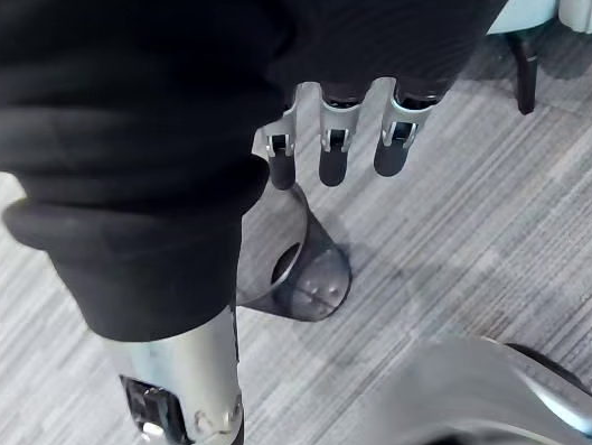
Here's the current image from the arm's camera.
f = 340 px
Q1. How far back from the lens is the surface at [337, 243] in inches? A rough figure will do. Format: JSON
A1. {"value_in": 26}

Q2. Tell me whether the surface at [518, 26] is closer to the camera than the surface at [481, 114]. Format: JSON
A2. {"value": true}

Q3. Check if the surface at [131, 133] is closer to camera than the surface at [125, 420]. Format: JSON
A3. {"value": true}

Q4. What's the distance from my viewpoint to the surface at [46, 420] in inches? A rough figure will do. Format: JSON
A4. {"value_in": 31}

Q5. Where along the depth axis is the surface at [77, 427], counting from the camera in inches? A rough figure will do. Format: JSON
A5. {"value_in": 29}

